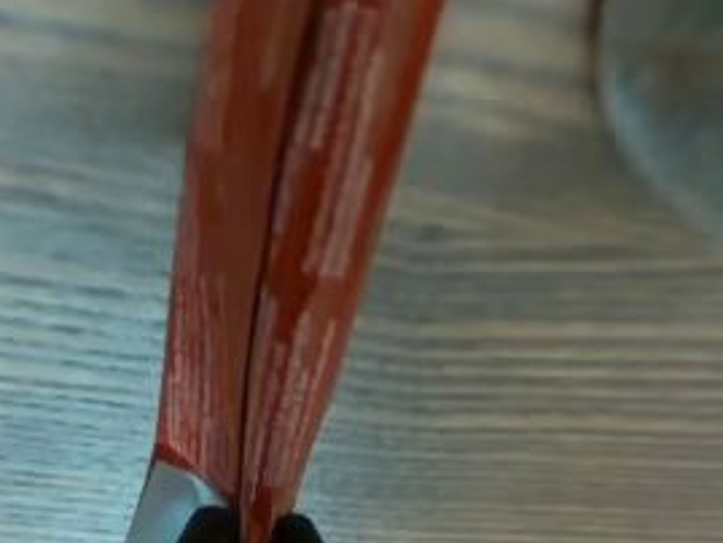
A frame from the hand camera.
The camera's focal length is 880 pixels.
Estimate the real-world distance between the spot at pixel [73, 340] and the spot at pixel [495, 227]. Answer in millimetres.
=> 78 millimeters
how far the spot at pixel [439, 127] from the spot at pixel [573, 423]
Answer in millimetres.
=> 69 millimeters
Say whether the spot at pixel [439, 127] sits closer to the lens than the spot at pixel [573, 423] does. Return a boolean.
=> True
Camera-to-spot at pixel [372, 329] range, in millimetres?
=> 161 millimeters
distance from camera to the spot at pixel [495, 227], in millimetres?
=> 156 millimeters
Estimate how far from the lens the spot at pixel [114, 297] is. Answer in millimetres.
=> 151 millimeters
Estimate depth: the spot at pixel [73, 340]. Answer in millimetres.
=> 154 millimeters
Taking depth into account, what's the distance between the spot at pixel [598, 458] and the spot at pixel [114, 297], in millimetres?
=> 102 millimeters
